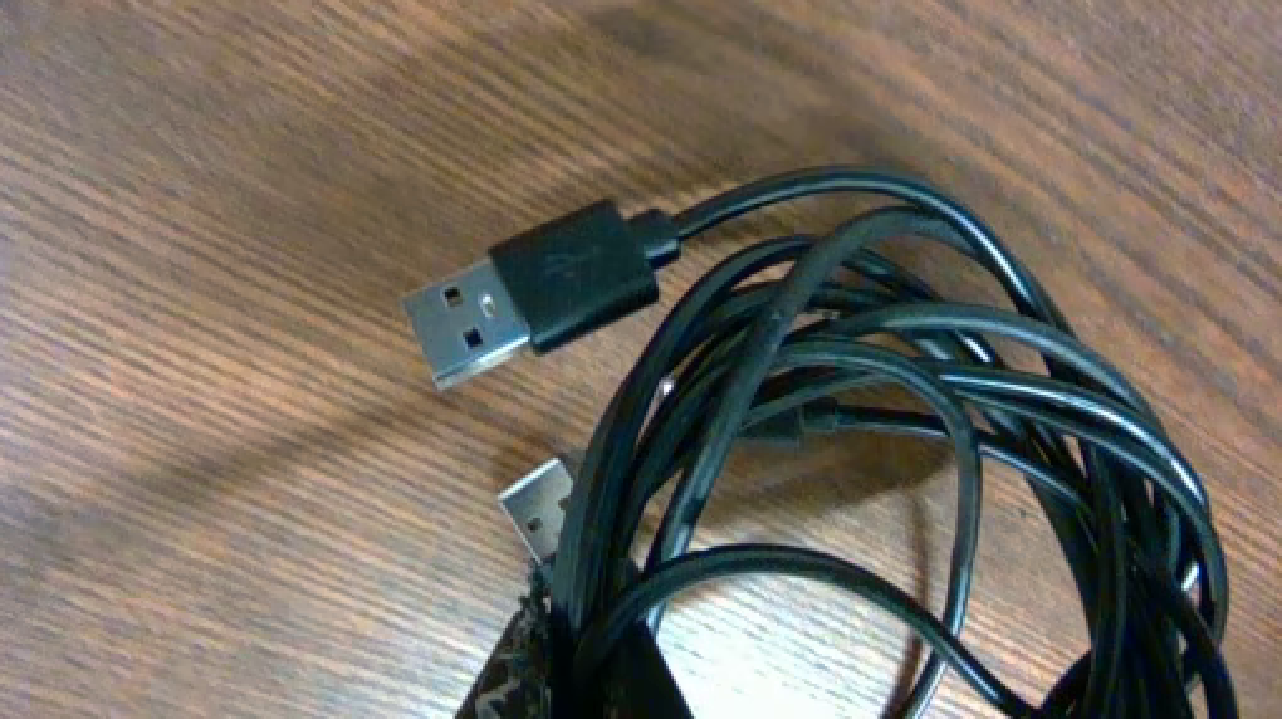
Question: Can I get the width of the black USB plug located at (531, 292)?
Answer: 0.017 meters wide.

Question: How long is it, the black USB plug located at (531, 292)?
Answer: I'd put the black USB plug located at (531, 292) at 0.040 meters.

